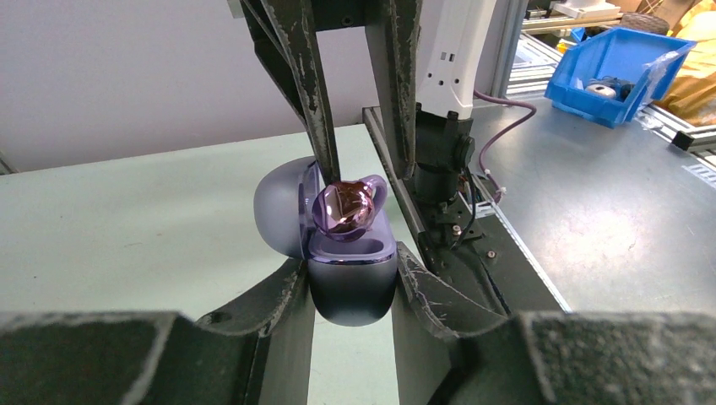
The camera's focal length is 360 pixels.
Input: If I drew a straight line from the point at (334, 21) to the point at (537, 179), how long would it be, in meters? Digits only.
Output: 0.519
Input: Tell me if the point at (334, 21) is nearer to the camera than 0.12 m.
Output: No.
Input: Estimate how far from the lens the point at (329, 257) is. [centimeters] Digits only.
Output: 10.2
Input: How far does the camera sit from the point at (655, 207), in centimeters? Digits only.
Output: 51.9
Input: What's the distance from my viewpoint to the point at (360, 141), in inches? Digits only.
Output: 27.3
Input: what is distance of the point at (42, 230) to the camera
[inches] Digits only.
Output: 21.4
